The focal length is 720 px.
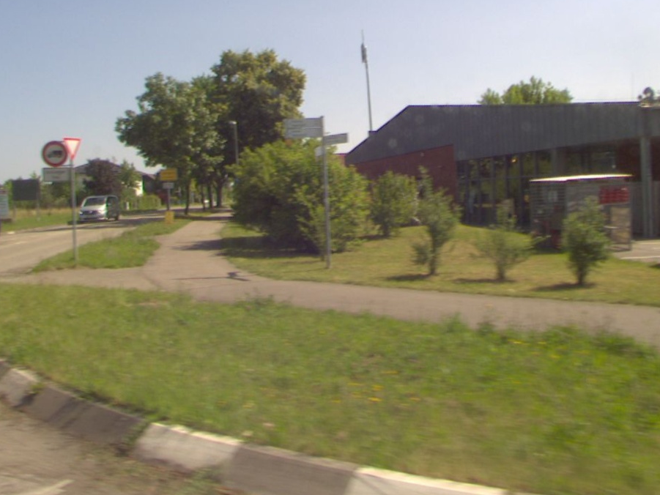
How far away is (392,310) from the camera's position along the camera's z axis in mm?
9940

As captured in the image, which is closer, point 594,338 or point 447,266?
point 594,338

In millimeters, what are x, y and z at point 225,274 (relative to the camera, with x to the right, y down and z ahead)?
(-2196, 546, 15107)

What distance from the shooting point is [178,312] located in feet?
29.7

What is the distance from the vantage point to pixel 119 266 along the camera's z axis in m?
16.9

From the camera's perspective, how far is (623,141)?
103 feet

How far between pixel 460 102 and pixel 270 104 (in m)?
14.1

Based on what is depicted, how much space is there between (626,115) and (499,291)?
17.2m

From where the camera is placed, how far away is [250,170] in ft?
76.8

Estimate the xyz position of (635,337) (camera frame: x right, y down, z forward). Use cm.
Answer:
(319, 90, 757)

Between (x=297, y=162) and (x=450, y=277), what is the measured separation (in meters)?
7.95

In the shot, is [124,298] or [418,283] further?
[418,283]

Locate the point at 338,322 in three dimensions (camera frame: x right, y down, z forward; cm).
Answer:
(9, 84, 849)

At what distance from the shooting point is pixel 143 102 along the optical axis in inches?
1756

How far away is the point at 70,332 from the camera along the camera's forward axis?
7359 millimetres

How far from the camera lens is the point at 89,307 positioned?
954 centimetres

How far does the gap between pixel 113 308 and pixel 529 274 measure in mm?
8144

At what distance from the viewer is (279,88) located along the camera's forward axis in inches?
2030

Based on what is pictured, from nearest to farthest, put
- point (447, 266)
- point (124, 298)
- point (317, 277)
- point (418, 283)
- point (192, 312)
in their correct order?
point (192, 312) < point (124, 298) < point (418, 283) < point (317, 277) < point (447, 266)

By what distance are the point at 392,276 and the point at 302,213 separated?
20.0ft

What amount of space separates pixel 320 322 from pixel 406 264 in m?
8.19

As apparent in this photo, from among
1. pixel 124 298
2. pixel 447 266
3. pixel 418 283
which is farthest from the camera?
pixel 447 266

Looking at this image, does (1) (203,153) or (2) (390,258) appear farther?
(1) (203,153)
